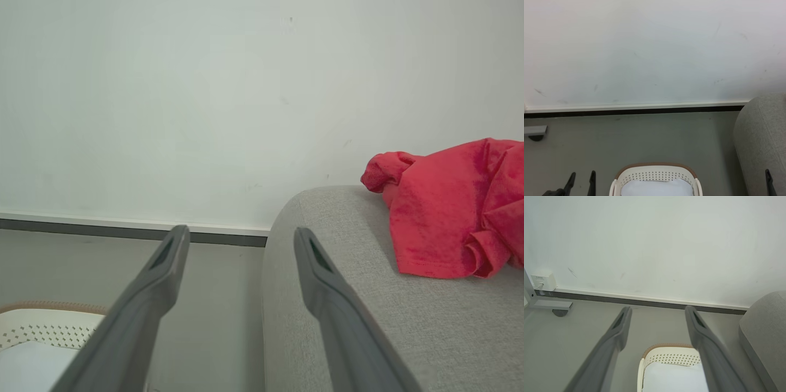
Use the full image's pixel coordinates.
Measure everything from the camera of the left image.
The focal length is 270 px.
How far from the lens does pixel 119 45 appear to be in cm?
56.9

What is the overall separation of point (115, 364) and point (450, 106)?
2.684ft

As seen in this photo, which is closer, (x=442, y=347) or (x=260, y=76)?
(x=442, y=347)

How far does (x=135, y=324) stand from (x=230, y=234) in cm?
75.2

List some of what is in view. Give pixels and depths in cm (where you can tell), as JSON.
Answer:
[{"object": "clothing", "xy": [469, 206], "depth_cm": 28.8}, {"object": "seat", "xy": [387, 322]}]

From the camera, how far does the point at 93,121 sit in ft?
2.107

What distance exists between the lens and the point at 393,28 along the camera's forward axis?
583 mm

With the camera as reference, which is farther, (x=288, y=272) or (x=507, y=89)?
(x=507, y=89)

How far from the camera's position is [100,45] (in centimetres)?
56.7

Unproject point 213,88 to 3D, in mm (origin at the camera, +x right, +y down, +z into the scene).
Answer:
(-115, -248, 621)

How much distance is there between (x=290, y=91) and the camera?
634 millimetres

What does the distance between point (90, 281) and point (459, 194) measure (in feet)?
2.597

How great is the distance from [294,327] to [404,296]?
118mm

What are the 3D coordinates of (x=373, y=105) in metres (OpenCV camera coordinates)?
(0.261, -0.215, 0.656)

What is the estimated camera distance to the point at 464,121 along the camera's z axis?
68.3 cm

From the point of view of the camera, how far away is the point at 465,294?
0.252 metres

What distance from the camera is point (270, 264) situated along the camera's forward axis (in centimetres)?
45.0

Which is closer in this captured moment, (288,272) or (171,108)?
(288,272)
